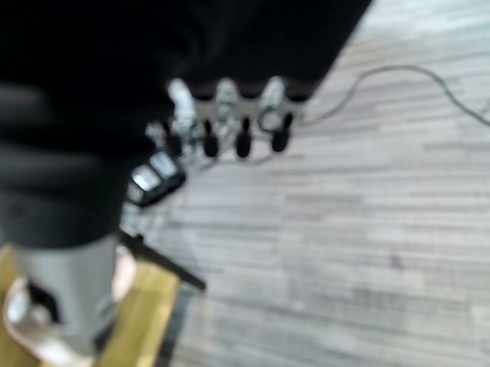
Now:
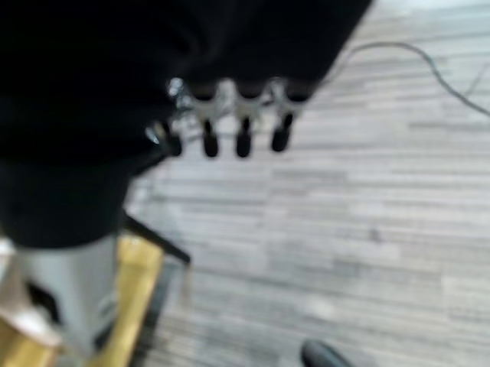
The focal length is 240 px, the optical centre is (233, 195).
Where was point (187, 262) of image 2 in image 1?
[202, 289]
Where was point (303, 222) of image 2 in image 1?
[319, 248]
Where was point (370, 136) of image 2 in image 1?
[384, 158]
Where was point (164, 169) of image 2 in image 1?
[181, 195]
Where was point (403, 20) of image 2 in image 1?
[410, 43]
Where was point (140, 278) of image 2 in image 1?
[156, 307]
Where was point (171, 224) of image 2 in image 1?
[187, 250]
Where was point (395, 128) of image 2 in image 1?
[410, 149]
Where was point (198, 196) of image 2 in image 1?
[213, 222]
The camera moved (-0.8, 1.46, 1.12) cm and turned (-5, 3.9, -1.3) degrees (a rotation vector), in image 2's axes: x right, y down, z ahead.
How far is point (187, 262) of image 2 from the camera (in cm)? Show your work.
Same point in image 1: (202, 289)
Lens distortion: small
Corrected for the turn = (202, 289) rotated by (5, -3.9, 1.3) degrees = (185, 266)
Shift in y = 266 − 262 = 4 px, too small to triangulate
Depth by eye ≈ 68.5 cm
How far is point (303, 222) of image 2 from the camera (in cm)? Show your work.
Same point in image 1: (319, 248)
Lens distortion: small
Corrected for the turn = (319, 248) rotated by (5, -3.9, 1.3) degrees = (299, 227)
Shift in y = 227 − 222 = 5 px, too small to triangulate
Depth by eye ≈ 65.3 cm
